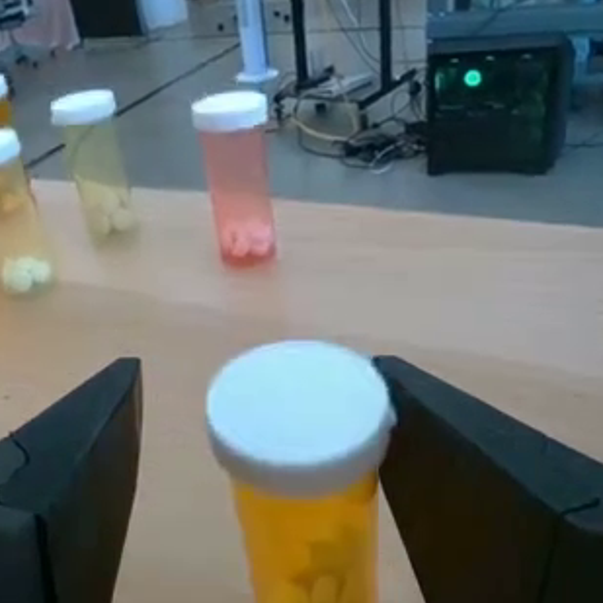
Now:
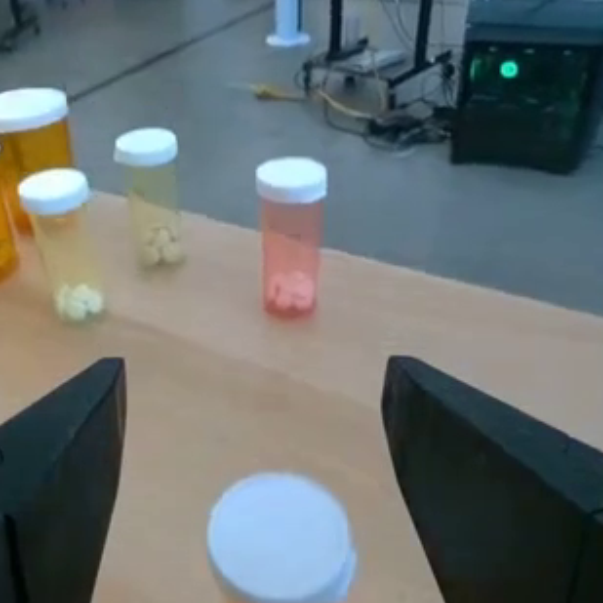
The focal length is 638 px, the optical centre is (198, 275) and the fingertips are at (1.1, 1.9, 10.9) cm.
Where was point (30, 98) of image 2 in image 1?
out of view
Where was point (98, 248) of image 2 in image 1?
[47, 227]
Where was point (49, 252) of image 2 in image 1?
out of view
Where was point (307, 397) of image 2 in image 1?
[270, 333]
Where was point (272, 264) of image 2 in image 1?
[224, 214]
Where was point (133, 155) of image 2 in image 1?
[67, 114]
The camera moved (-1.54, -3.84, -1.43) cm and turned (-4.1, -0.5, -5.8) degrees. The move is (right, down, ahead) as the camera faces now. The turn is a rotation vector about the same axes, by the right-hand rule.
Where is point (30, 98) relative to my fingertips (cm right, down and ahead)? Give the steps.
Same point in image 1: out of view, so can't triangulate
Depth by eye ~ 32.2 cm
Right of the camera = (x - centre x) * depth / focal length = (30 - 198) * 32.2 / 638 = -8.5 cm
Down from the camera = (y - centre y) * depth / focal length = (98 - 275) * 32.2 / 638 = -8.9 cm
From the fingertips = (right, down, depth) - fingertips = (-8.5, -8.9, 32.2) - (1.1, 1.9, 10.9) = (-9.6, -10.8, 21.3) cm
If I closed now, would that point be between the fingertips? no
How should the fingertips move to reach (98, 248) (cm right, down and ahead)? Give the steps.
Same point in image 1: (47, 227)
Lens distortion: small
With the camera's turn undone = (47, 227) rotated by (4.1, 0.5, 5.8) degrees = (60, 166)
Parallax in y = 166 - 248 = -82 px
Pixels from centre = 166 - 275 = -109 px
Depth = (focal length * move down - pixels from centre * move ahead) / parallax = (638 * (-3.84) - (-109) * (-1.43)) / (-82) = (-2449.92 - 155.87) / (-82) = -2605.79 / (-82) = 31.8 cm
Right of the camera = (x - centre x) * depth / focal length = (98 - 198) * 31.8 / 638 = -5.0 cm
Down from the camera = (y - centre y) * depth / focal length = (248 - 275) * 31.8 / 638 = -1.3 cm
From the fingertips = (right, down, depth) - fingertips = (-5.0, -1.3, 31.8) - (1.1, 1.9, 10.9) = (-6.1, -3.2, 20.9) cm
If I closed now, would that point be between the fingertips? no
